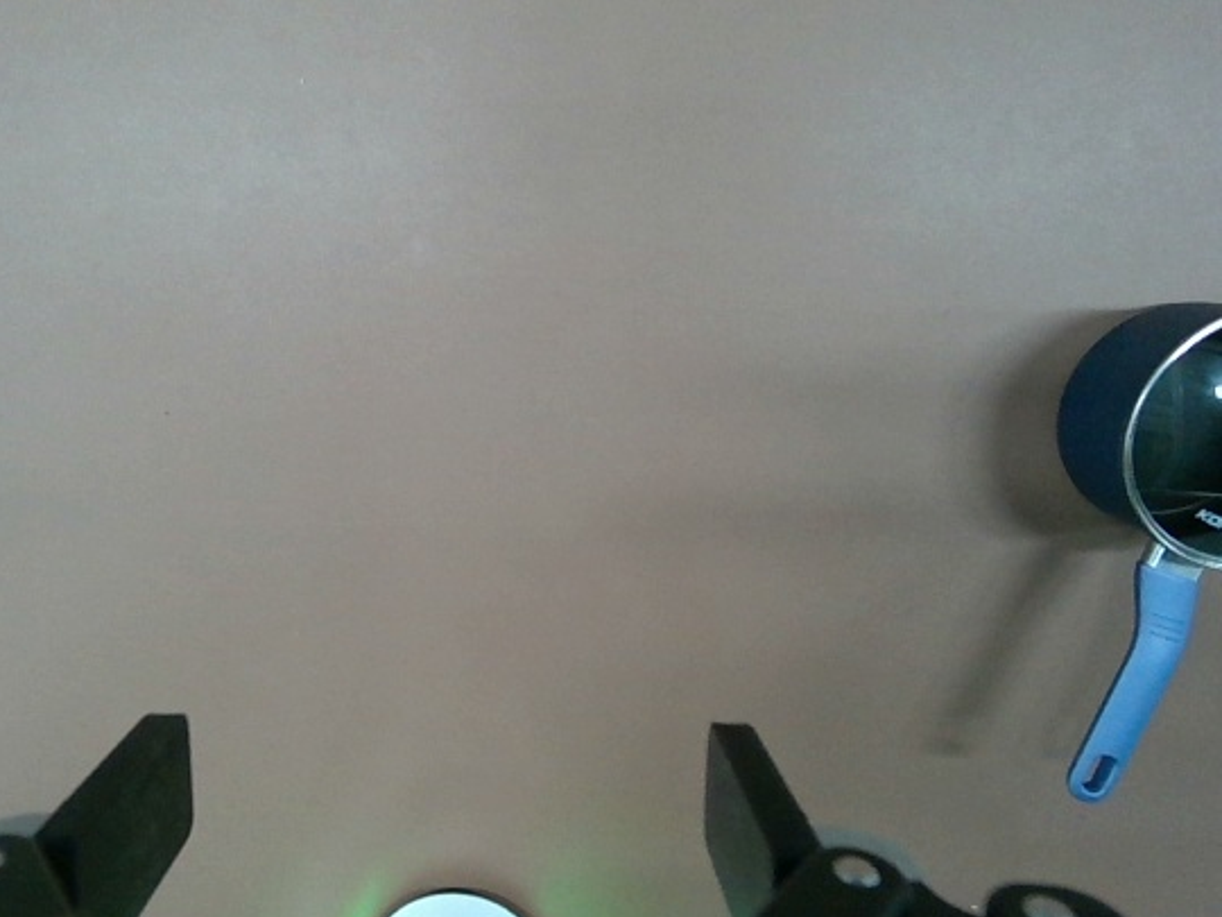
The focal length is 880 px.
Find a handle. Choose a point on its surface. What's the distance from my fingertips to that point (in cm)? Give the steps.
Where the fingertips would meet: pixel (449, 774), depth: about 16.4 cm
Handle: pixel (1168, 580), depth: about 56.5 cm
Ahead = object depth - fingertip depth = 56.5 - 16.4 = 40.1 cm
Right of the fingertips: about 44.2 cm
Down from the fingertips: about 2.8 cm
Total distance = sqrt(ahead^2 + right^2 + down^2) = sqrt(40.1^2 + 44.2^2 + 2.8^2) = 59.7 cm
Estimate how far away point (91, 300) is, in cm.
63.6
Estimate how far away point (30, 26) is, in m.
0.598
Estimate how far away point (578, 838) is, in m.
0.712
